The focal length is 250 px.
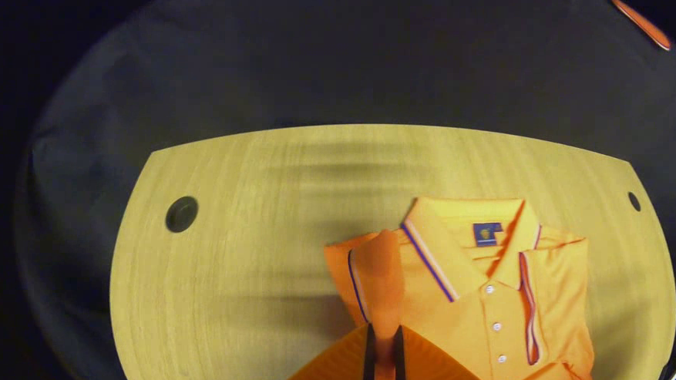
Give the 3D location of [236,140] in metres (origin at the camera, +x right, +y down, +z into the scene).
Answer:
(-0.165, -0.094, 0.370)

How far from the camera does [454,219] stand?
256mm

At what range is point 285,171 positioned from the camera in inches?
12.64

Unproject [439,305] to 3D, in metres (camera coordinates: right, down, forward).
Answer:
(0.093, 0.123, 0.193)

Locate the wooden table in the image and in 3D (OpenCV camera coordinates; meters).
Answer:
[238,253], at (-0.114, 0.076, 0.253)

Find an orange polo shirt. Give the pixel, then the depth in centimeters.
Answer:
(486, 307), 18.5 centimeters

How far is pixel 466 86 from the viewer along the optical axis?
26.2cm

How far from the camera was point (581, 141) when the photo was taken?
293 mm

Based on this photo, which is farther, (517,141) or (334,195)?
(517,141)

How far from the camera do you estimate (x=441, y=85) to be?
0.270 metres

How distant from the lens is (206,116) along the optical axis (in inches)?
13.09

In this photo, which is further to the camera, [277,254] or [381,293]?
[277,254]

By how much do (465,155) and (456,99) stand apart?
3.80 inches

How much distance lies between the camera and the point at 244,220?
0.280 m

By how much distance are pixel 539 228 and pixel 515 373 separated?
0.207 m

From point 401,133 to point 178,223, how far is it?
349mm

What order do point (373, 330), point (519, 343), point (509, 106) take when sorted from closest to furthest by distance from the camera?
point (373, 330)
point (519, 343)
point (509, 106)

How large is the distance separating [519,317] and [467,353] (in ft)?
0.251

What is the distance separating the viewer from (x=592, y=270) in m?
0.188
